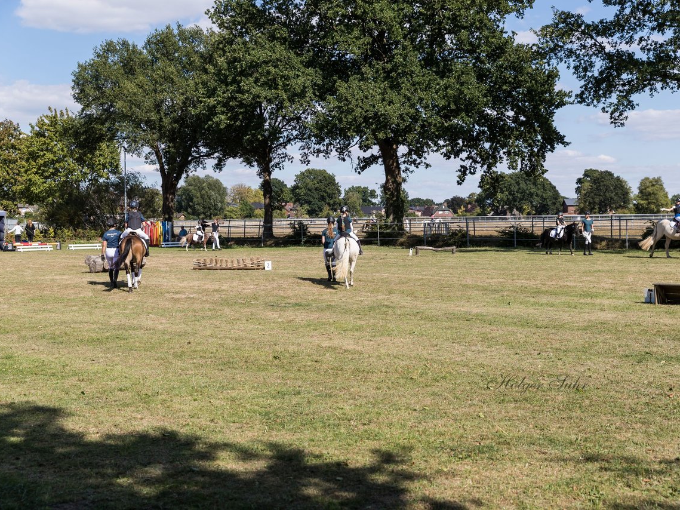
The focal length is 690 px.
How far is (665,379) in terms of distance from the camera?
29.1 ft

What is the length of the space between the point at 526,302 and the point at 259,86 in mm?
29301

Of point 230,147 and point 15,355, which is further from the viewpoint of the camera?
point 230,147

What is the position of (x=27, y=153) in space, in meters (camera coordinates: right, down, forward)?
(-30.16, -9.82, 67.06)

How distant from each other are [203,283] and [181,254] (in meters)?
17.1

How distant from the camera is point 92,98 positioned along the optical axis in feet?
181

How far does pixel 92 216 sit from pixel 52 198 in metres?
8.23

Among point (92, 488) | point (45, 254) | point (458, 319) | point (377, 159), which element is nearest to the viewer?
point (92, 488)

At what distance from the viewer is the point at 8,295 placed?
18793 millimetres

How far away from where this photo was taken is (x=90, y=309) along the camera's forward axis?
52.4ft

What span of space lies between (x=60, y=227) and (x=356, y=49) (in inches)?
1260

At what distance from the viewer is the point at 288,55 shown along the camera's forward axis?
42059mm

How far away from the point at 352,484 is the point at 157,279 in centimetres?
1805

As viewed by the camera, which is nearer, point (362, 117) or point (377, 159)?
point (362, 117)

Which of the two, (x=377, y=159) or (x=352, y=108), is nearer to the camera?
(x=352, y=108)

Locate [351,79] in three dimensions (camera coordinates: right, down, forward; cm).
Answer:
(66, -1021, 4025)

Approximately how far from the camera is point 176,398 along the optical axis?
8227mm

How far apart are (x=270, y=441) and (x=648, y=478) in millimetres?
3334

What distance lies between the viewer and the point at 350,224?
2034 cm

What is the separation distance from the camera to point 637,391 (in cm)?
830

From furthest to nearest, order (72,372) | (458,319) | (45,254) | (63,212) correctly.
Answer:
(63,212) → (45,254) → (458,319) → (72,372)

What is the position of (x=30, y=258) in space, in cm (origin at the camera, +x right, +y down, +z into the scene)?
(-1540, 16, 3457)

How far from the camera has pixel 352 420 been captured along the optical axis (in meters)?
7.27
